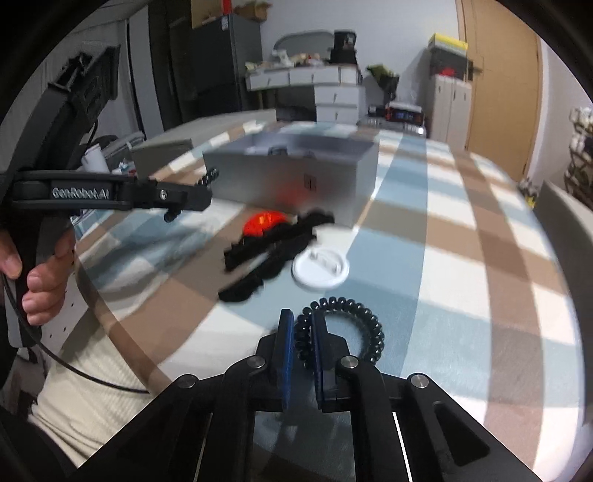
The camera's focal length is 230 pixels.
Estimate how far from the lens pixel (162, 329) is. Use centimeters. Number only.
13.6
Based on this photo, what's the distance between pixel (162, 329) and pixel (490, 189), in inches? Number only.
18.8
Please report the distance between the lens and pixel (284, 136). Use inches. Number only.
10.8
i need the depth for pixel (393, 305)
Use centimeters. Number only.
14.4
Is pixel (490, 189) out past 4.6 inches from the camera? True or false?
true
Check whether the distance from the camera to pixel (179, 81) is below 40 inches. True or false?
false
